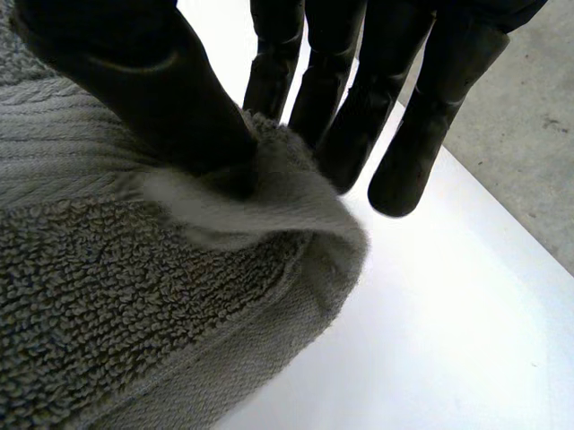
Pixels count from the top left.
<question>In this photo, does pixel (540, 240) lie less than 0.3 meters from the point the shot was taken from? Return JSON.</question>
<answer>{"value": false}</answer>
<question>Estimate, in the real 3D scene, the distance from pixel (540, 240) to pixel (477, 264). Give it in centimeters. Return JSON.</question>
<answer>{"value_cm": 25}</answer>
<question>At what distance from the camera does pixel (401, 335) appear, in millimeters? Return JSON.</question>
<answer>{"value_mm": 180}</answer>
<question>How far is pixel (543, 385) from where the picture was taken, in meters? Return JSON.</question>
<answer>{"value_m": 0.23}</answer>
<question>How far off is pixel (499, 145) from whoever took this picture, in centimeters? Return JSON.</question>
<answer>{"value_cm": 46}</answer>
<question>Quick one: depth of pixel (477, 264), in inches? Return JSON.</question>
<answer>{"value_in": 11}</answer>
